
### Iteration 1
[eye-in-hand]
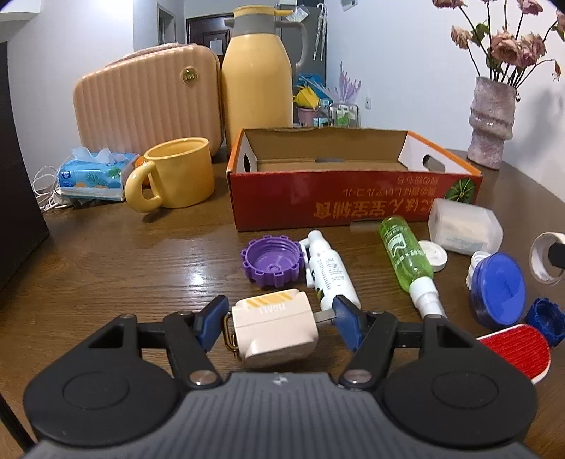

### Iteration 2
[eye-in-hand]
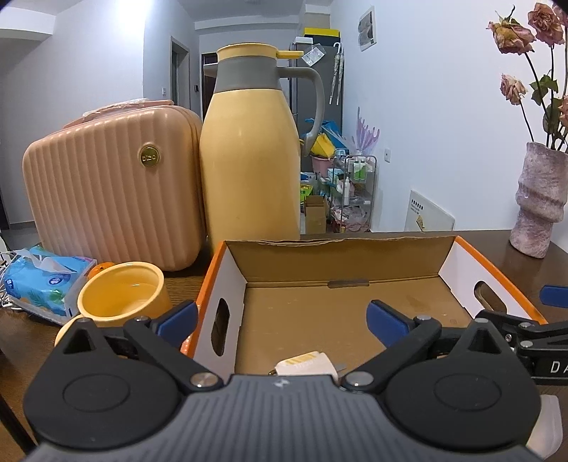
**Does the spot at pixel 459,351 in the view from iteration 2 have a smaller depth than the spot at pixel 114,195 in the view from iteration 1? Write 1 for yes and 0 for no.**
1

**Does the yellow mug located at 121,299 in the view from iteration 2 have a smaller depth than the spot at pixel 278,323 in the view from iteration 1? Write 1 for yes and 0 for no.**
0

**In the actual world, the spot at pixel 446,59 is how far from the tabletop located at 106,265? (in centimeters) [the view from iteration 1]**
135.1

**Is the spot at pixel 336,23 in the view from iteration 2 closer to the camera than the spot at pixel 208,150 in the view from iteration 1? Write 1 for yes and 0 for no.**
0

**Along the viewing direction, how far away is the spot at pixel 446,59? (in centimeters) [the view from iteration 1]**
79.9

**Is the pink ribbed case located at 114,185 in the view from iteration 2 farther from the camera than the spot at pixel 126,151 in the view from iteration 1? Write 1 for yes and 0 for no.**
0

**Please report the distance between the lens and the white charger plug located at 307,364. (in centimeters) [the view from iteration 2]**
18.9

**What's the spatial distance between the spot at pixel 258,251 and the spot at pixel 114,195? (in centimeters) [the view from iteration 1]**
28.5

